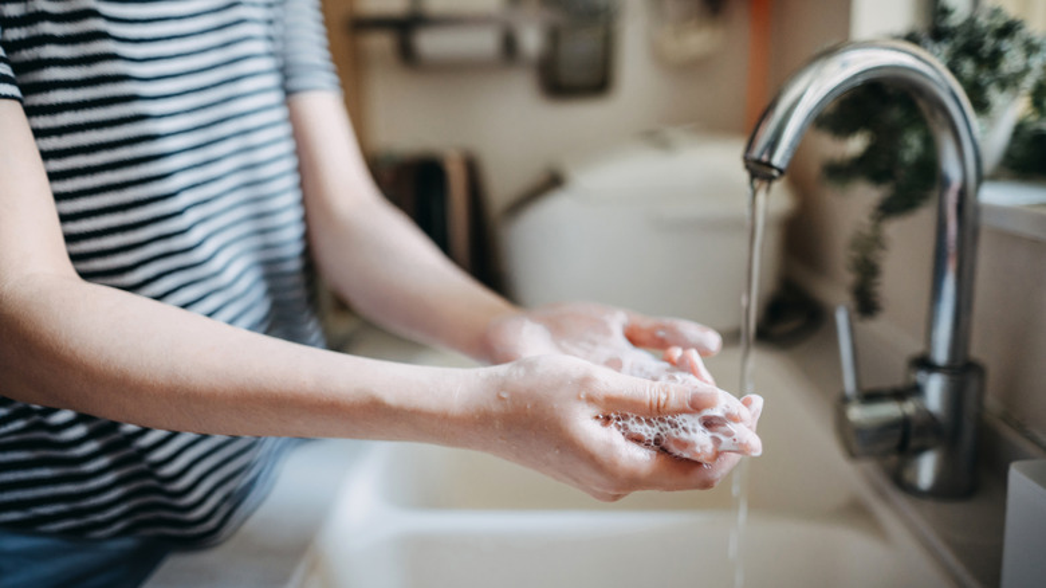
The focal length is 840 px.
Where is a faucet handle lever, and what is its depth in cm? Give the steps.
Location: (846, 353)
Opposite edges: (841, 305), (852, 399)
Apparent size = √((852 - 841)² + (399 - 305)²) = 95 px
Real size ≈ 6.5 cm
Distance from the camera = focal length · real size / apparent size = 840 · 6.5 / 95 = 57.5 cm
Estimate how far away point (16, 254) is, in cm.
40.0
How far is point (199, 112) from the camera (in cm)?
53.4
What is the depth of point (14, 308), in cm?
39.4
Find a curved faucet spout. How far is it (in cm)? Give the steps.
Location: (948, 145)
Opposite edges: (828, 51), (967, 357)
Apparent size = √((967 - 828)² + (357 - 51)²) = 336 px
Real size ≈ 19.1 cm
Distance from the camera = focal length · real size / apparent size = 840 · 19.1 / 336 = 47.8 cm
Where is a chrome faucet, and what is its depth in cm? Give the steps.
Location: (946, 363)
Opposite edges: (865, 44), (942, 496)
Apparent size = √((942 - 865)² + (496 - 44)²) = 459 px
Real size ≈ 28.3 cm
Distance from the camera = focal length · real size / apparent size = 840 · 28.3 / 459 = 51.8 cm
